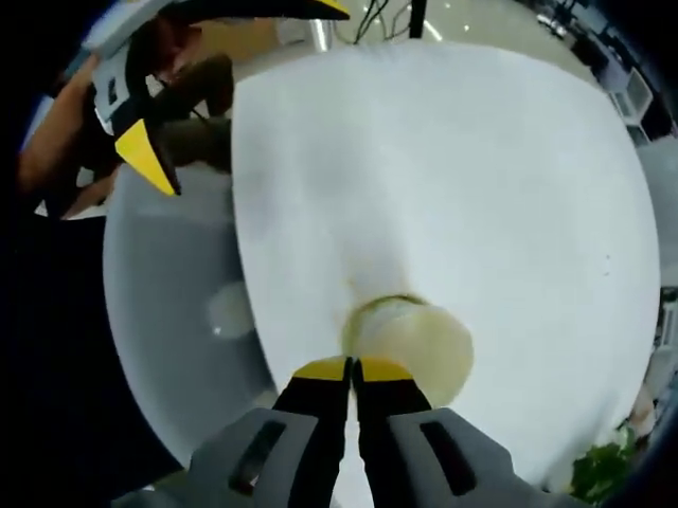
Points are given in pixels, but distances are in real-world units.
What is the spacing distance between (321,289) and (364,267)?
0.182 ft

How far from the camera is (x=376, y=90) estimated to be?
25.8cm

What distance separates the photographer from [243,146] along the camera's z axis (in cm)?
27.3

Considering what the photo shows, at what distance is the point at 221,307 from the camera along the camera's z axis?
0.28 metres

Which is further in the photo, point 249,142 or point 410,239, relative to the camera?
point 249,142

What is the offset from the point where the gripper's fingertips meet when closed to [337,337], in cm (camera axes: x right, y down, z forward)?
(-2.6, 3.7, 12.2)

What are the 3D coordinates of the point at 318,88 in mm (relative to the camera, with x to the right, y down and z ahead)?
(-47, -256, 267)

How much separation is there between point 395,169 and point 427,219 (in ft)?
0.23

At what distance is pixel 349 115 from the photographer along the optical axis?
0.26 m

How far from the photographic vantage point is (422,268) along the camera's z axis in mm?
244

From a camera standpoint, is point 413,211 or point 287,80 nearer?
point 413,211

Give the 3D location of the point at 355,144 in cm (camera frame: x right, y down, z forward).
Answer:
(0.7, -14.2, 25.7)

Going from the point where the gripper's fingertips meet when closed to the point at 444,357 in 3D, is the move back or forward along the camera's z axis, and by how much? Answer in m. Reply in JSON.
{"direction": "back", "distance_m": 0.022}

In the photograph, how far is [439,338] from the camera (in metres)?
0.11

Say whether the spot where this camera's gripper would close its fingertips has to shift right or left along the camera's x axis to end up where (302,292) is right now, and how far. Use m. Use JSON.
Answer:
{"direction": "left", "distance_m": 0.066}

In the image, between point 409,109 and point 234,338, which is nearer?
point 409,109

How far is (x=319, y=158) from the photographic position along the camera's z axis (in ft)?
0.85

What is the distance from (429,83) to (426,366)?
14.44 inches

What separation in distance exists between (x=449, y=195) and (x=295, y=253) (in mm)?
197

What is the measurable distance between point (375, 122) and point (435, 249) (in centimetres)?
18.1

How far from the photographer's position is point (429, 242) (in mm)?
244

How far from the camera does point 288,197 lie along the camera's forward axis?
0.26 metres

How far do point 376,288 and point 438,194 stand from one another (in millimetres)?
133

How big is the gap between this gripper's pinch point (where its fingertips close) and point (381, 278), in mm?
127

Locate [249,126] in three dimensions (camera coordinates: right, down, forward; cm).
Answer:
(-15.2, -19.9, 27.4)
